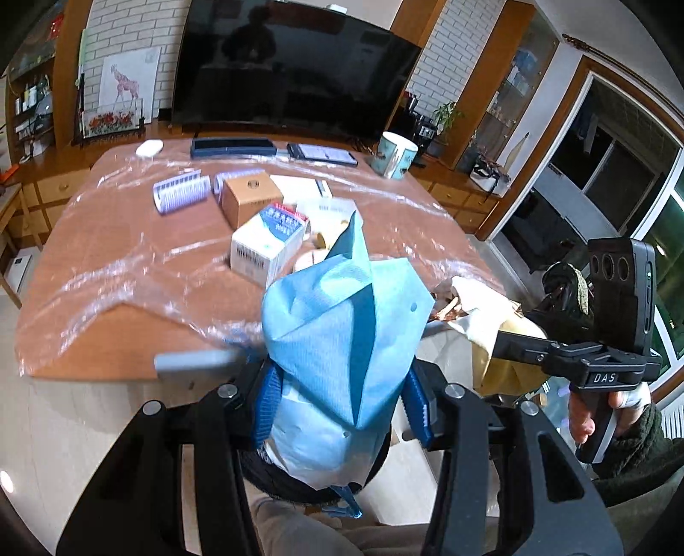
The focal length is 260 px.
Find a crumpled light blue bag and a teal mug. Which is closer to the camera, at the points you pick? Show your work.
Crumpled light blue bag: at (337, 333), depth ≈ 8.1 cm
Teal mug: at (395, 153), depth ≈ 47.9 cm
Compare the depths: 8.1 < 47.9
Answer: crumpled light blue bag
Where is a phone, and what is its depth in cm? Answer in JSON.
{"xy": [321, 153], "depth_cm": 49.0}
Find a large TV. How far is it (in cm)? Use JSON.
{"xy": [294, 69], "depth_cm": 97.3}
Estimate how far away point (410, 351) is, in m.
0.09
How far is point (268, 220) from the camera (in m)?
0.25
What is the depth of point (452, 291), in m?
0.15
